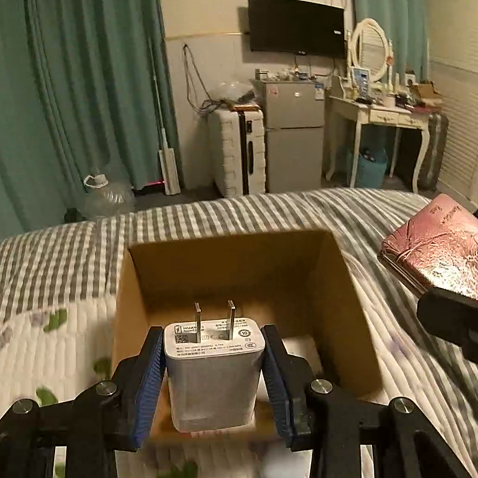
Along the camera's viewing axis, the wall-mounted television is 1411 mm out.
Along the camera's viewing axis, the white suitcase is 1611 mm out.
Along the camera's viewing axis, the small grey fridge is 1625 mm out.
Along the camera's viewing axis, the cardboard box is 239 mm out.
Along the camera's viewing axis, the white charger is 99 mm out.
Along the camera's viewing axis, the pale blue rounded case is 226 mm out.
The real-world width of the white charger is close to 36 mm.
